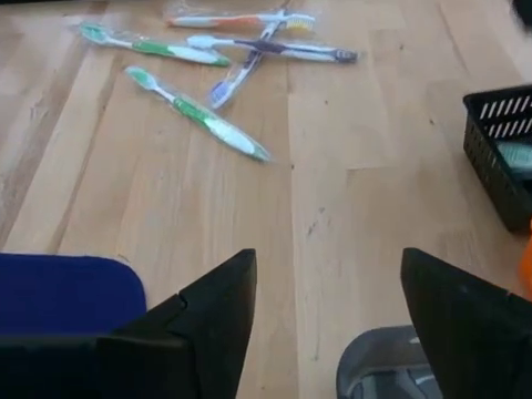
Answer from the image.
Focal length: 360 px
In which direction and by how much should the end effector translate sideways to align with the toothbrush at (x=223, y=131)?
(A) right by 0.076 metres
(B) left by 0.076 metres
B
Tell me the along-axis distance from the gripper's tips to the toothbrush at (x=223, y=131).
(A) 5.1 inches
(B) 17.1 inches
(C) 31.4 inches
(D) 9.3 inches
D
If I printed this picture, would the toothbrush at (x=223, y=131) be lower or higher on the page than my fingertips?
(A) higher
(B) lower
A
